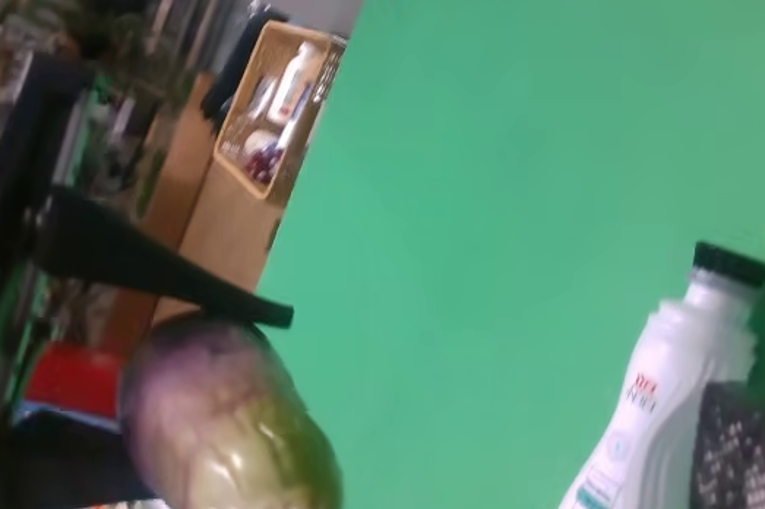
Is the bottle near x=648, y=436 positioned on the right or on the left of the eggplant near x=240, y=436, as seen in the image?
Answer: right
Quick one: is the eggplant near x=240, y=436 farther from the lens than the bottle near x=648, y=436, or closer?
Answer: closer
